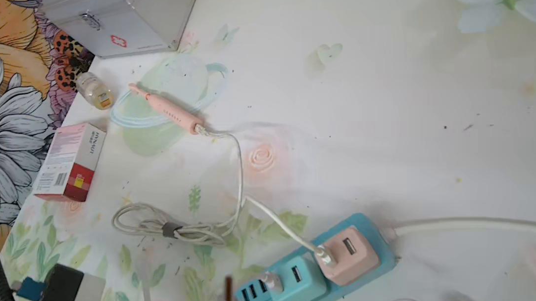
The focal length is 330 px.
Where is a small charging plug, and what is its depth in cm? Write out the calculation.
Pixel: (356, 258)
Edges: (322, 272), (368, 242)
Span in pixels = √((368 - 322)² + (272 - 242)²) = 55 px
True span ≈ 4.3 cm
Distance = focal length · true span / span in pixels = 330 · 4.3 / 55 = 25.8 cm
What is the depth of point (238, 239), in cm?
41.0
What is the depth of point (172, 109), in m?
0.54
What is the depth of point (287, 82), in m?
0.47
